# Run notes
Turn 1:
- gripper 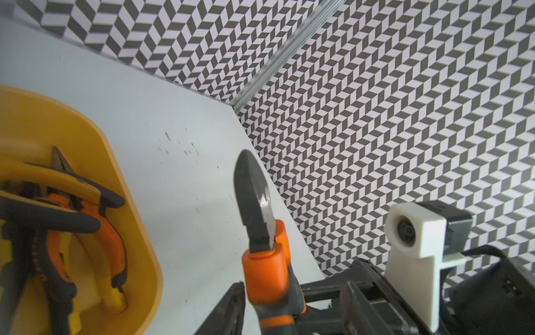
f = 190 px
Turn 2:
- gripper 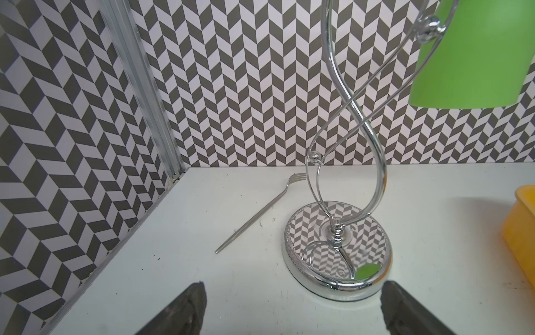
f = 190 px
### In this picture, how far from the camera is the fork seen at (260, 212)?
~13.5 inches

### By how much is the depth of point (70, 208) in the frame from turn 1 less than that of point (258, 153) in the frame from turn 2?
11.6 inches

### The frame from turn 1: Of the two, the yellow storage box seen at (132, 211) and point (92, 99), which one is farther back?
Point (92, 99)

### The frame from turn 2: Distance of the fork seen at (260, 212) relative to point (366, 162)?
~12.4 inches

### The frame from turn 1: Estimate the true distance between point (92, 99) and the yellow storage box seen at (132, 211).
~10.2 inches

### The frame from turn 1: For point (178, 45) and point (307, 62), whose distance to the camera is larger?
Point (307, 62)

